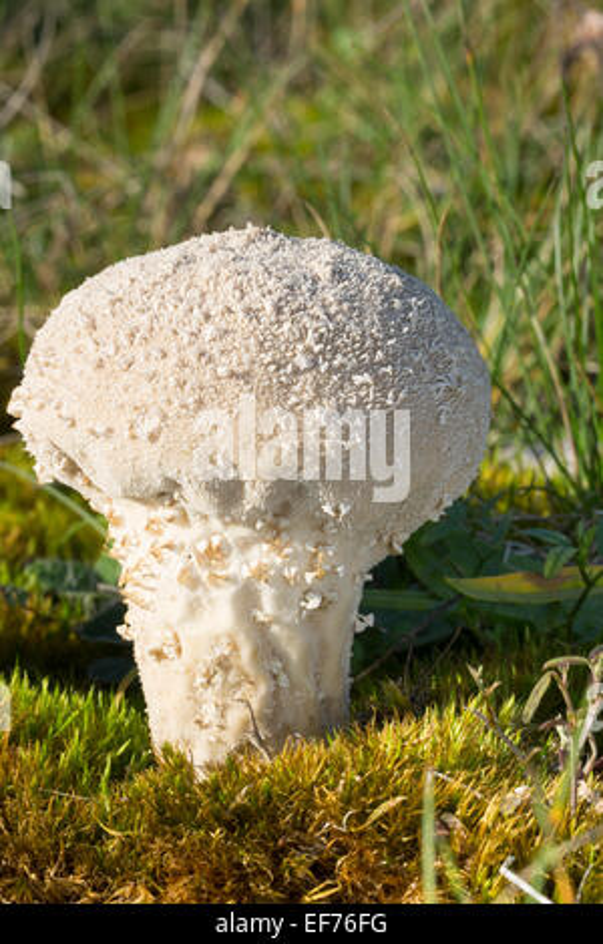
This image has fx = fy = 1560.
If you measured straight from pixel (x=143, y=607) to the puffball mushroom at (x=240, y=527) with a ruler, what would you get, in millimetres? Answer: About 24 millimetres
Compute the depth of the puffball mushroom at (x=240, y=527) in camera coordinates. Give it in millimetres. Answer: About 241 millimetres
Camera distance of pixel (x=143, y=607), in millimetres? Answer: About 252 millimetres
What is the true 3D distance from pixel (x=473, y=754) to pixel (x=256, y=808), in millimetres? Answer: About 35 millimetres
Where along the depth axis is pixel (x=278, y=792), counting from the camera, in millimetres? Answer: About 236 millimetres
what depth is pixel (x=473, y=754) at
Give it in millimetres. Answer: About 243 millimetres
